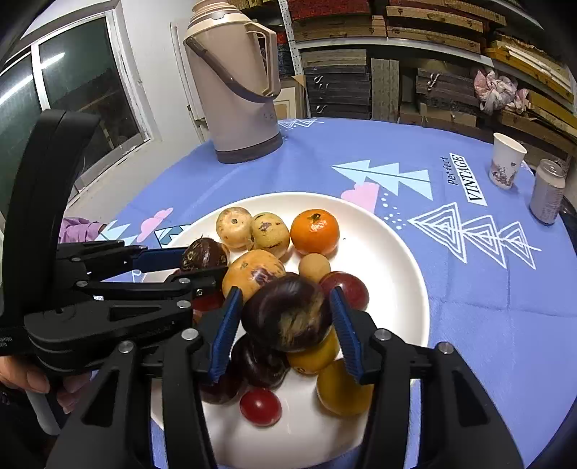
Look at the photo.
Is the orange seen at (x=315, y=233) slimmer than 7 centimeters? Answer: Yep
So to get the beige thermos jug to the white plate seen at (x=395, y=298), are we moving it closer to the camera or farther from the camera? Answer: Closer
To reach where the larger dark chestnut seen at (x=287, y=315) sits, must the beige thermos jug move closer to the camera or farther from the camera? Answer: Closer
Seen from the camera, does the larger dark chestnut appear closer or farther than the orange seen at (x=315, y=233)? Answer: Closer
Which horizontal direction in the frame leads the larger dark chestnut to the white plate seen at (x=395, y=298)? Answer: Right
